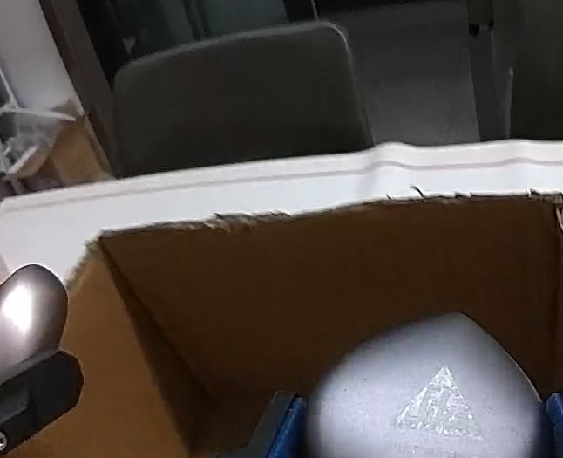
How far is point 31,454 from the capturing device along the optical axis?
20.3 centimetres

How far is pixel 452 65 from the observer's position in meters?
2.25

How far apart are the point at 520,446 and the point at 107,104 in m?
1.86

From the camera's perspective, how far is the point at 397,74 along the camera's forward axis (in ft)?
7.66

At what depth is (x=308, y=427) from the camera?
10.3 cm

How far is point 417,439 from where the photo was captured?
92 millimetres

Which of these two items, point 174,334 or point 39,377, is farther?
point 174,334

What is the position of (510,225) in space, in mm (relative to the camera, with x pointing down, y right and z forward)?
(-2, 87, 193)

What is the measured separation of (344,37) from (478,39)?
1080mm

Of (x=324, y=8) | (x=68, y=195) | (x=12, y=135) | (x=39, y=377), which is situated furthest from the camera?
(x=324, y=8)

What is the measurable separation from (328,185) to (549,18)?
1.147ft

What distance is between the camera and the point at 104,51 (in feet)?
5.53

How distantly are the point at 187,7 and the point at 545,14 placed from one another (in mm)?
1204

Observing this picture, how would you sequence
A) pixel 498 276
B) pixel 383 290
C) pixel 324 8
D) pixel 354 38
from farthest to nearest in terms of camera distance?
1. pixel 324 8
2. pixel 354 38
3. pixel 383 290
4. pixel 498 276

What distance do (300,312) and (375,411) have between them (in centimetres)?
16.1

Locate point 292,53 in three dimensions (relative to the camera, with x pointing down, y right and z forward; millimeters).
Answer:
(-200, 5, 597)

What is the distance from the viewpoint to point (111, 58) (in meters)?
1.70

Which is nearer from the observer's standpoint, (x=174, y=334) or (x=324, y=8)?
(x=174, y=334)

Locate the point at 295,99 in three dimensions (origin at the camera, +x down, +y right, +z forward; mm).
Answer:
(-149, 13, 609)

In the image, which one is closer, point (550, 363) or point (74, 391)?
point (74, 391)

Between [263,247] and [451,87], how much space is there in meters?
2.09

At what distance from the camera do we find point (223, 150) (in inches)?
26.27

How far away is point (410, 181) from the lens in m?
0.48
